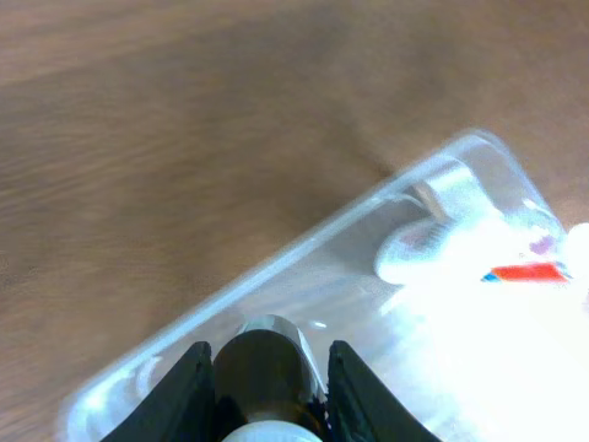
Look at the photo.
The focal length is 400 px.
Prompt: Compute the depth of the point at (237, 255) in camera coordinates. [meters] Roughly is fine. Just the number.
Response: 0.33

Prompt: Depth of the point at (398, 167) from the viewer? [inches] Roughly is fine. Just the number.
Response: 15

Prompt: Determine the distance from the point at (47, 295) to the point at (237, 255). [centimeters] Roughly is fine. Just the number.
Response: 15

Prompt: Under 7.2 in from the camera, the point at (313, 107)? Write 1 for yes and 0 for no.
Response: 0

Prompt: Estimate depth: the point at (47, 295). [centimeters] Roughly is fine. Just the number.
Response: 29

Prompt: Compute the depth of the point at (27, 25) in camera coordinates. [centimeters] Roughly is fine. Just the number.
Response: 32

